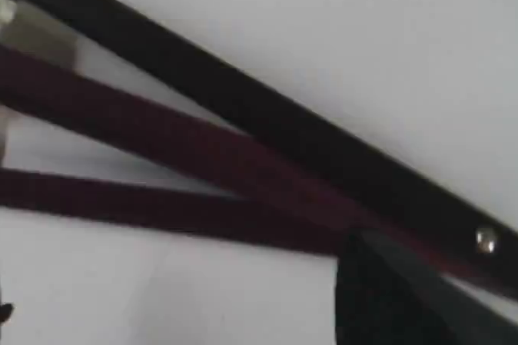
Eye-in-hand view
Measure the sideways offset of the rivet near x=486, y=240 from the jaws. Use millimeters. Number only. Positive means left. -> -68
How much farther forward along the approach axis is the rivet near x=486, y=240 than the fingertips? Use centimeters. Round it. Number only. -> 3
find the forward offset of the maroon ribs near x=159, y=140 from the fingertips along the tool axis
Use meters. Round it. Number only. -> 0.04
